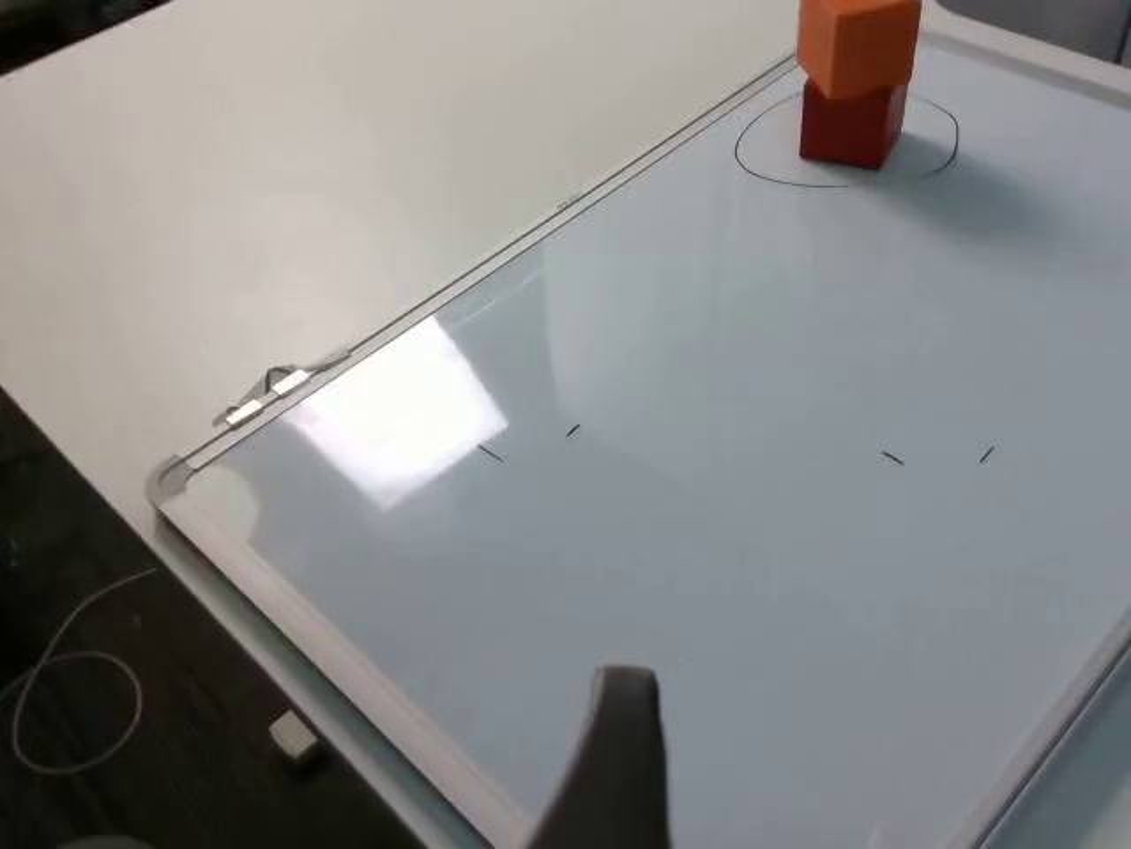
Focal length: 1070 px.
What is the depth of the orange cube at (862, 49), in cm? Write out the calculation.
Physical span ≈ 6.5 cm
Opposite edges: (797, 49), (914, 49)
Span in the image = 914 - 797 = 117 px
Distance from the camera = focal length * physical span / span in the image = 1070 * 6.5 / 117 = 59.4 cm
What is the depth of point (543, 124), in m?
0.73
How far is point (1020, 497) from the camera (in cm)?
47.8
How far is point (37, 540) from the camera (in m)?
1.51
